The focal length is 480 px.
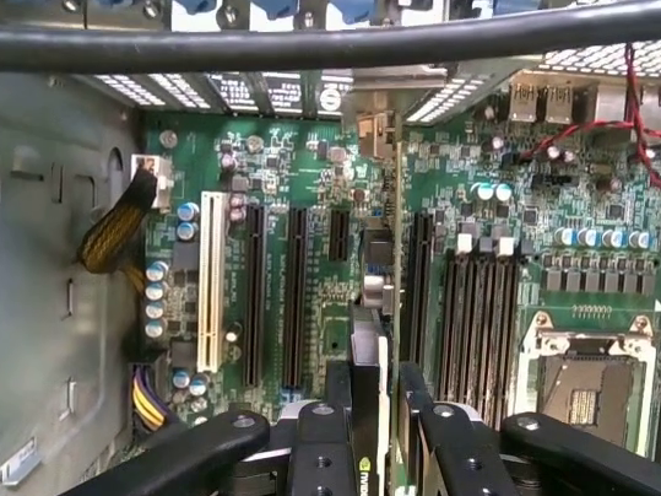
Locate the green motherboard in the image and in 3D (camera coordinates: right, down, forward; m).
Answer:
(299, 171), at (-0.015, -0.038, 0.240)

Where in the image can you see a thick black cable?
(312, 42)

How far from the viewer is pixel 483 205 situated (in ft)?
0.802

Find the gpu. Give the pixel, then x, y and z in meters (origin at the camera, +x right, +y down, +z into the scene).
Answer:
(369, 325), at (0.013, 0.025, 0.156)

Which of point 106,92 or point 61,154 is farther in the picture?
point 106,92

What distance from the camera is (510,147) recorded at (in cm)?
24.3

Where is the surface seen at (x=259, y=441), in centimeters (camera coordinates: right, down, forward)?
(-1.5, 4.0, 10.0)

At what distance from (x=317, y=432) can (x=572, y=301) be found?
0.198 metres

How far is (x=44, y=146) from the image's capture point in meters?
0.160

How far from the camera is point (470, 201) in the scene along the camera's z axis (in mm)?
244

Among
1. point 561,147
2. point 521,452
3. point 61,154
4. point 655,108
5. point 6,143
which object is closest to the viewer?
point 521,452

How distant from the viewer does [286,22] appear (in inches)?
5.02

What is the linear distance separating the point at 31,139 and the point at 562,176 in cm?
22.4

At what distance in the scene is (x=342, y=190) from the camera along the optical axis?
9.49 inches

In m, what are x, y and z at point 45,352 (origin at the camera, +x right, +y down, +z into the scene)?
(-0.099, 0.037, 0.168)

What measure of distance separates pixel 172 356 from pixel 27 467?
0.084 meters

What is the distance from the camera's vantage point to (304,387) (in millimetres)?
245

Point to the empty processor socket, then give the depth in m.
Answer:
(586, 382), 0.252 m

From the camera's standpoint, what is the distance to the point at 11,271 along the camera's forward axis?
14.5 centimetres

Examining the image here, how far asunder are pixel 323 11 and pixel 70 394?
6.48 inches

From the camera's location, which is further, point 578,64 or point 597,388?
point 597,388
